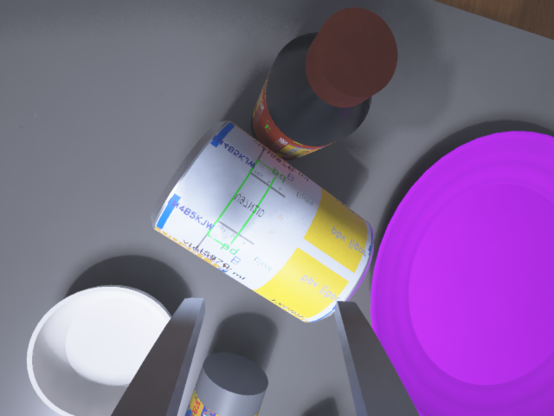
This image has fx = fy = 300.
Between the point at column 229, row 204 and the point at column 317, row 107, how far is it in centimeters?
5.8 centimetres.
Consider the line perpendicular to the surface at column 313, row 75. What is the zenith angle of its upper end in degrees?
90°.
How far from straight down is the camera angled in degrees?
11°.
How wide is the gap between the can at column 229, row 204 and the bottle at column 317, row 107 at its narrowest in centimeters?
0.4 centimetres.
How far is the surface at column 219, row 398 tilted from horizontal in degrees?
25°.
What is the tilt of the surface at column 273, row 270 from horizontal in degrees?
28°.
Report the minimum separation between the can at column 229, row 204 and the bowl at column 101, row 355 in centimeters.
4.3 centimetres.
